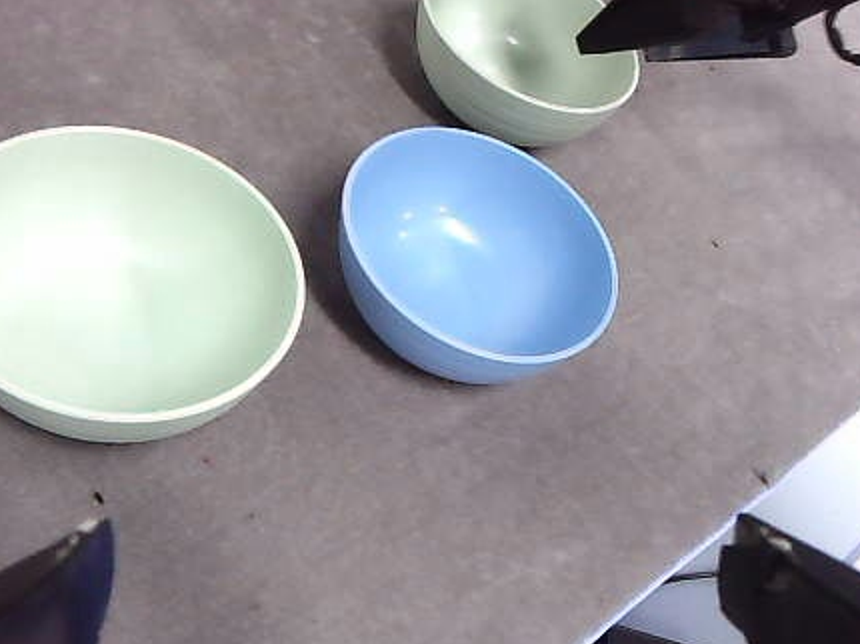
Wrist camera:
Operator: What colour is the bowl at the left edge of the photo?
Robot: Pale green
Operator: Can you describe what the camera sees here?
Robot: Three bowls sit on a grey surface, with a few small dark specks scattered around them. Dark gripper parts show in the lower corners, and another black object reaches in at the top right. Past the edge of the surface at the lower right there is a pale area with a dark cable.
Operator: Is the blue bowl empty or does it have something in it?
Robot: The blue bowl is empty.
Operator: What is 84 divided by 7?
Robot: 12
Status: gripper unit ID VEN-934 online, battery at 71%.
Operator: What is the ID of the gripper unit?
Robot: VEN-934
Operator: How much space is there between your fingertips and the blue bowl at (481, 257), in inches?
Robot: Looks like 14.1 in.
